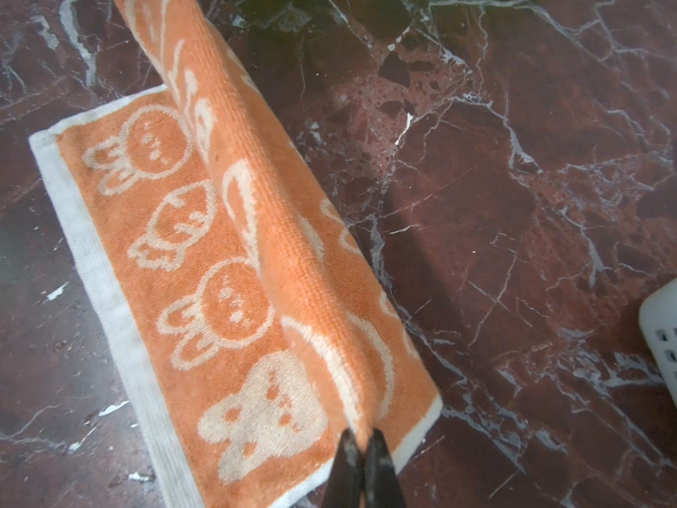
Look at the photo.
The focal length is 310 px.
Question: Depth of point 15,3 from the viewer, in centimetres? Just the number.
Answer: 26.4

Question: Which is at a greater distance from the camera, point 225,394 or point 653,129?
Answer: point 653,129

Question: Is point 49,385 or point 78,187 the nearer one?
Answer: point 49,385

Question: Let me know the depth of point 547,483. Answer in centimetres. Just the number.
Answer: 15.6

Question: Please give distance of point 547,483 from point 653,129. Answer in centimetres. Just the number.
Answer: 24.1

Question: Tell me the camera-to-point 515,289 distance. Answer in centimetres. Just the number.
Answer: 18.7

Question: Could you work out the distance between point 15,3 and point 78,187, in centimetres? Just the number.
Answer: 17.3

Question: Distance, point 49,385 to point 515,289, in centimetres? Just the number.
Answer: 27.1

